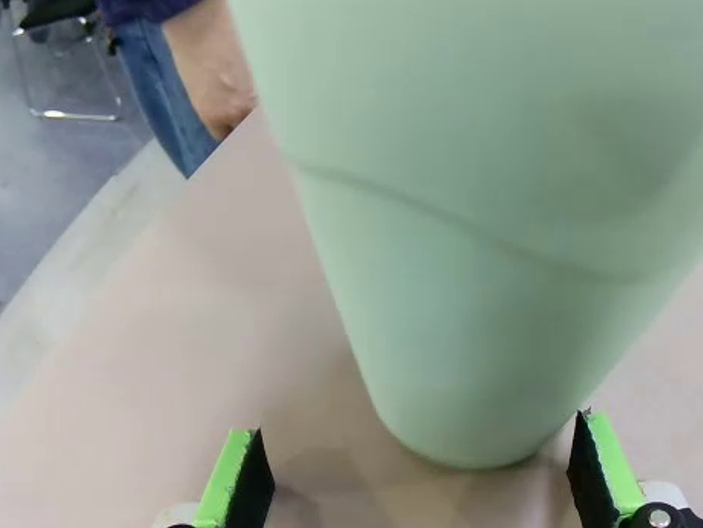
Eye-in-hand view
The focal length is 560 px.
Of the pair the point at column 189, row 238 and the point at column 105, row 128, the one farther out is the point at column 105, row 128.
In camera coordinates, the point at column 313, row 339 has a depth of 183 mm.
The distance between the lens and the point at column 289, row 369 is 177 mm.
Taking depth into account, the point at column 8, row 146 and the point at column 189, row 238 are 2193 mm apart.
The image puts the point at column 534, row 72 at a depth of 62 mm.
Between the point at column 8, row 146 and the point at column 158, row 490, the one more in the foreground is the point at column 158, row 490.
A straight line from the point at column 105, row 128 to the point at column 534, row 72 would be 2079 mm long.
